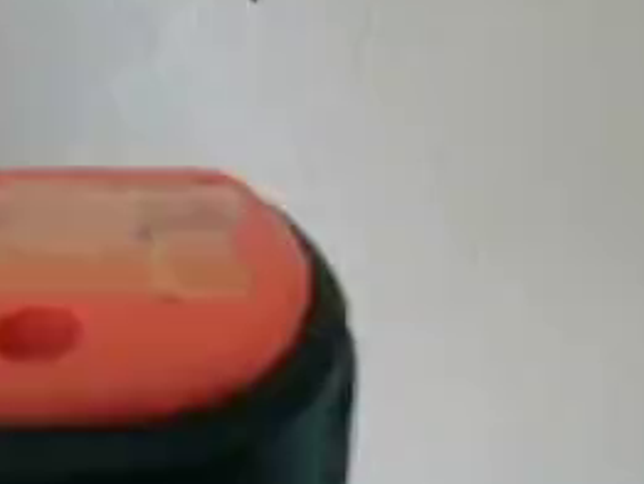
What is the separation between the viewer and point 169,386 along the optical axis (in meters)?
0.076

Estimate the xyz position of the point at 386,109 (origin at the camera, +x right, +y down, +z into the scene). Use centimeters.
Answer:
(1.9, -4.1, 31.9)

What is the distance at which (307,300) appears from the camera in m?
0.089

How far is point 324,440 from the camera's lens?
82 mm

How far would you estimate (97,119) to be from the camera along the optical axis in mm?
285

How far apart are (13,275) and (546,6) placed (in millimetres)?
262

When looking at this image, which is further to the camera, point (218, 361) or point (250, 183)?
point (250, 183)

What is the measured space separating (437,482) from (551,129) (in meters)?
0.183

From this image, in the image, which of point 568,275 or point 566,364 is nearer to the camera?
point 568,275

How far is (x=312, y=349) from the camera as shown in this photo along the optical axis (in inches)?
3.29

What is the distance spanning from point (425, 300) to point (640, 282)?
95 millimetres

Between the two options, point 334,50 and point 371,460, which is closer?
point 334,50

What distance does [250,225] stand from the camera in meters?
0.098

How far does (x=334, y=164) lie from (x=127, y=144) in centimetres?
7.0

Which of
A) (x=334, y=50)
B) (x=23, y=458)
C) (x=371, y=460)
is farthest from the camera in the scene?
(x=371, y=460)

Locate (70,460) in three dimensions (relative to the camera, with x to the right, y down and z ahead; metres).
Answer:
(-0.019, 0.017, 0.070)

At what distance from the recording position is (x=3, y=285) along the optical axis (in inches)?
3.31

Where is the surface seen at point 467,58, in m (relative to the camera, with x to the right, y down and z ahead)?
(0.044, -0.057, 0.319)

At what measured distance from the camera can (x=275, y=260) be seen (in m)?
0.093

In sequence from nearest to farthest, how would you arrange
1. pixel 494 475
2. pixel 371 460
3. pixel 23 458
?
pixel 23 458
pixel 371 460
pixel 494 475

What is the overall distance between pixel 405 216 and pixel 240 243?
0.255 meters

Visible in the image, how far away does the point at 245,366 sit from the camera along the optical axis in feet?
0.260
